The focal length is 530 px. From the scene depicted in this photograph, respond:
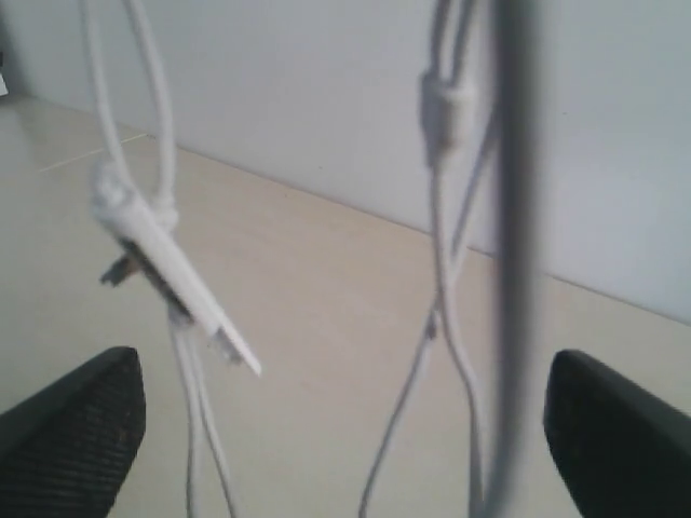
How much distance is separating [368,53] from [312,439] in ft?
1.044

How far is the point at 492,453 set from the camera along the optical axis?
31.4 cm

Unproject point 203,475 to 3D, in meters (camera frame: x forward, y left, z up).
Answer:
(0.314, 0.082, -0.138)

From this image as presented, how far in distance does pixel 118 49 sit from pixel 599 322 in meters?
0.684

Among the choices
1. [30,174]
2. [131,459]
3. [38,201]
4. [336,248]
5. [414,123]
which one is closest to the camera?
[131,459]

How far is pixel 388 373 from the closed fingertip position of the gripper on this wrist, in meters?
0.260

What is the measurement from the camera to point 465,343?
39.2 centimetres

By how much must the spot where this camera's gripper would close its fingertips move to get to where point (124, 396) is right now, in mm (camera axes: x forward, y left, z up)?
(-11, 44, 0)

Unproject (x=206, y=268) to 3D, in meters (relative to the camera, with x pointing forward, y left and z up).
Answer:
(0.497, 0.128, -0.027)

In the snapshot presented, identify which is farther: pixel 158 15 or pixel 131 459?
pixel 158 15

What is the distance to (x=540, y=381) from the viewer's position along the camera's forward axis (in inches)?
14.07

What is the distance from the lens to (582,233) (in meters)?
0.413

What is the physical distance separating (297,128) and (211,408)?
0.318 m

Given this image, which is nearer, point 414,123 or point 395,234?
point 414,123

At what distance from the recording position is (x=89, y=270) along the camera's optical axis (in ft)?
1.656

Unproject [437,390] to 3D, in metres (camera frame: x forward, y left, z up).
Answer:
(0.356, -0.063, -0.101)

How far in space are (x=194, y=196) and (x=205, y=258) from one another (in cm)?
13.8

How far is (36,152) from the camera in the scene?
0.770 metres

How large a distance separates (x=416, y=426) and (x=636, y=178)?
0.225m

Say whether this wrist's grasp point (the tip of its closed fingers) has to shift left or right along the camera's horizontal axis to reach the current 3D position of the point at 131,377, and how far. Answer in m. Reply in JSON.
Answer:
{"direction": "left", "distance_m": 0.044}

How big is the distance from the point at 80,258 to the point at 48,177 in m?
0.232

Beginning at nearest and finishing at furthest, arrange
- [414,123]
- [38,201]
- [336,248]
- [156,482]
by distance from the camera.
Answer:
[156,482], [414,123], [336,248], [38,201]

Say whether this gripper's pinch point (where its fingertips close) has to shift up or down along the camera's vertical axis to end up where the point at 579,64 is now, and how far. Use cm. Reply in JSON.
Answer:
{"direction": "up", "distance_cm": 14.8}

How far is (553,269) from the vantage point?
444mm

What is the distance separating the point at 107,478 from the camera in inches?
4.06

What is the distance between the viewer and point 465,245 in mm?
488

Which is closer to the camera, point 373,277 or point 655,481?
point 655,481
